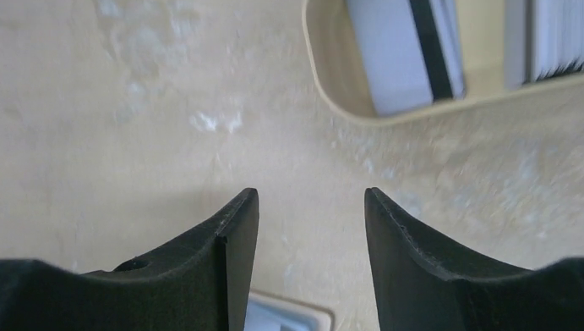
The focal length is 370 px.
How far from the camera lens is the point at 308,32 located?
0.211 m

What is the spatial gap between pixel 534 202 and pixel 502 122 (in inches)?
2.10

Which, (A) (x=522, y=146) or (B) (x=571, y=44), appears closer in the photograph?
(B) (x=571, y=44)

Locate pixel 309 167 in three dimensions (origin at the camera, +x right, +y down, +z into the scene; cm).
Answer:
(1.3, 0.1, 26.3)

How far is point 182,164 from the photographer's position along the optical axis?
0.299m

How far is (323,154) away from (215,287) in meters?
0.182

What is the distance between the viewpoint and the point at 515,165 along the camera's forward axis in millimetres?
218

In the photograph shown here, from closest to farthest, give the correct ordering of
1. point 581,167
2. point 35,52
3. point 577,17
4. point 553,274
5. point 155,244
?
point 553,274
point 577,17
point 581,167
point 155,244
point 35,52

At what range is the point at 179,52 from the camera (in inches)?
11.46

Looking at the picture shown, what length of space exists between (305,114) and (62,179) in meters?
0.236

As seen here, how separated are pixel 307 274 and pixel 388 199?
161 millimetres

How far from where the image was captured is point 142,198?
31.5 centimetres

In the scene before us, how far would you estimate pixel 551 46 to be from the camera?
0.522 ft

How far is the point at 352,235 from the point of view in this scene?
25.7cm

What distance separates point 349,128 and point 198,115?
4.72 inches

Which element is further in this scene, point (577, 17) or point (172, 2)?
point (172, 2)

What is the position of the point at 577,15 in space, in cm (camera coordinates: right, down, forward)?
(12.8, -6.7, 15.4)

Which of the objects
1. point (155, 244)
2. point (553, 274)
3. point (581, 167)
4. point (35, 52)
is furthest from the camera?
point (35, 52)

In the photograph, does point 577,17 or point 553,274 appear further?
point 577,17

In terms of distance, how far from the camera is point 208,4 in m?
0.280

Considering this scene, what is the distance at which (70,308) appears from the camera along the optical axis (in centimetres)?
4.1

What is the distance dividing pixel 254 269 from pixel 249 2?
200 mm

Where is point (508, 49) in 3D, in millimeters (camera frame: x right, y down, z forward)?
(127, -68, 206)
